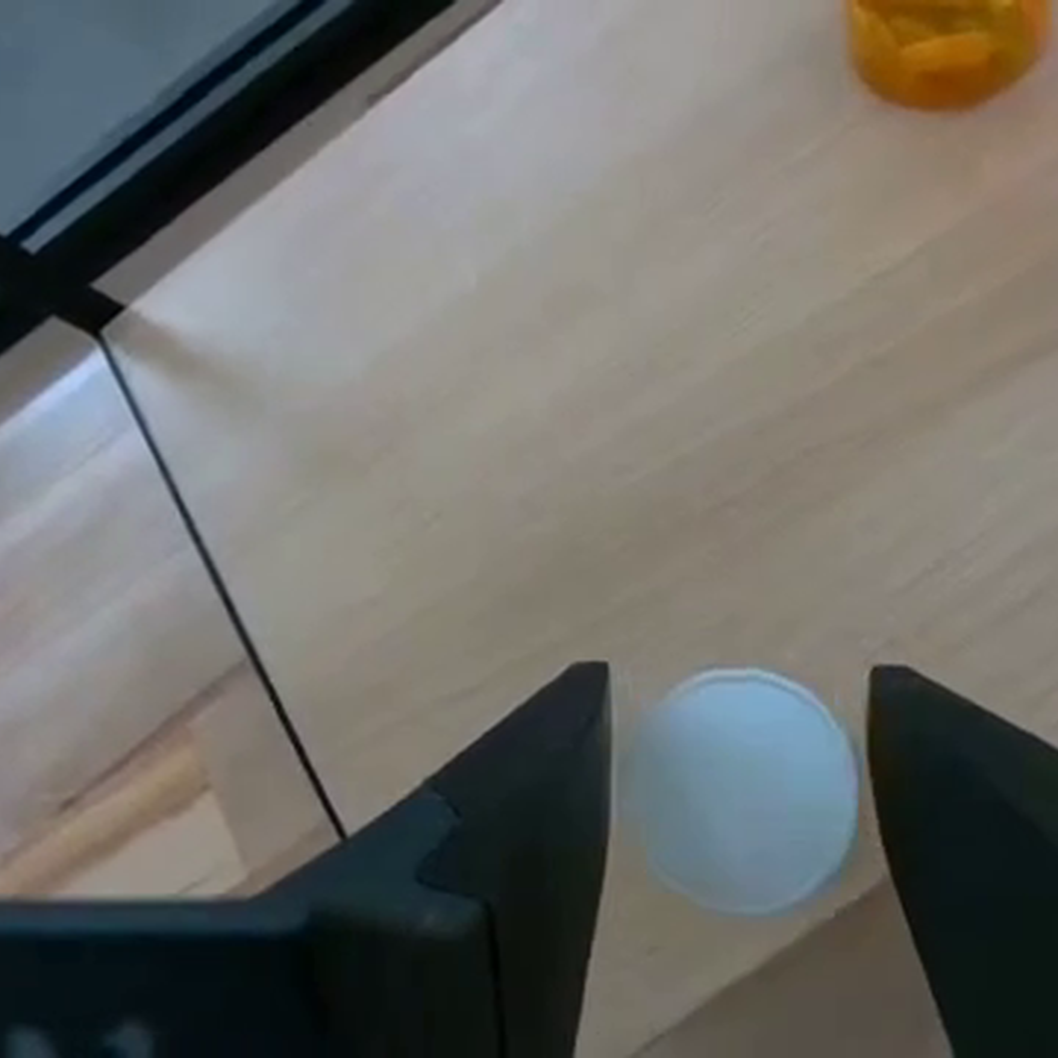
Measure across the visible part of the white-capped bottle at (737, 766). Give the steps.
True size ≈ 2.6 cm
Endpoints: (737, 668), (737, 915)
Apparent size = 915 - 668 = 247 px
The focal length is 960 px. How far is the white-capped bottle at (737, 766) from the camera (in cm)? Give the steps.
Distance from the camera = focal length · true size / apparent size = 960 · 2.6 / 247 = 10.1 cm
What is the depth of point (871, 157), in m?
0.18
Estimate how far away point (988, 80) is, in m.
0.18
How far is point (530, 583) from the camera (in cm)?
17.9
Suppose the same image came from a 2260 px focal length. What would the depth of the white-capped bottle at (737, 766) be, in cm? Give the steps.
Distance from the camera = focal length · true size / apparent size = 2260 · 2.6 / 247 = 23.8 cm
